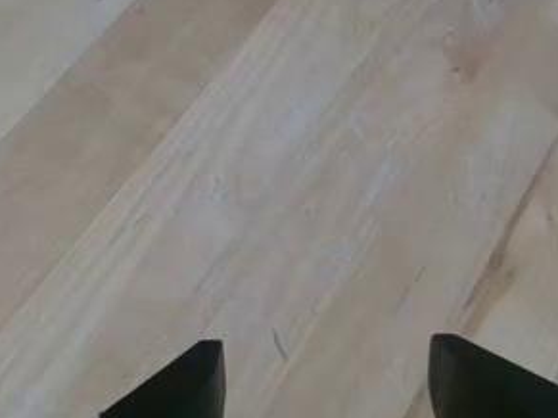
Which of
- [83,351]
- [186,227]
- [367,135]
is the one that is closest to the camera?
[83,351]

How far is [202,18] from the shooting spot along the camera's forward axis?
11.19 inches

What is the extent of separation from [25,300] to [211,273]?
0.070 m

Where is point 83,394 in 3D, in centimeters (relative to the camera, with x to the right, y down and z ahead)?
(-7.1, 6.7, 21.9)

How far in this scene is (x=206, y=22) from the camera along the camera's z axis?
284 millimetres

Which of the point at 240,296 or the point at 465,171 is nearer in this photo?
the point at 240,296

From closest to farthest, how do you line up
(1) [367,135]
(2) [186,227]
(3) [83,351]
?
(3) [83,351] < (2) [186,227] < (1) [367,135]

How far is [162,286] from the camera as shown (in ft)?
0.784

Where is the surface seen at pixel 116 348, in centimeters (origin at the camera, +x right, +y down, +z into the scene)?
(-6.1, 5.2, 22.7)

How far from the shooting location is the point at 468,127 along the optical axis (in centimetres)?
29.8

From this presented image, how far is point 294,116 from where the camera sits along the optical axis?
278 millimetres

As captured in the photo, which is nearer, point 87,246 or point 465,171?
point 87,246

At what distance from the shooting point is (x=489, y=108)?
30.4cm

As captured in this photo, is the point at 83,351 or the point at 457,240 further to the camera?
the point at 457,240

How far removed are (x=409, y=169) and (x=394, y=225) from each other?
0.029m

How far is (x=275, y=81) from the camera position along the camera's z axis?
0.281 metres

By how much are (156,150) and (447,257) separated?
13.3cm

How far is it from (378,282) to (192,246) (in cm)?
7.9

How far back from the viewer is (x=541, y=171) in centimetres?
29.9

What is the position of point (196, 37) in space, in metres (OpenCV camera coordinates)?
(-0.037, -0.076, 0.280)

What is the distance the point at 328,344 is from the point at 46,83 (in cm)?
15.7

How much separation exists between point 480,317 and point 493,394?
0.641ft

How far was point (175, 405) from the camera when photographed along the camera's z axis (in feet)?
0.250
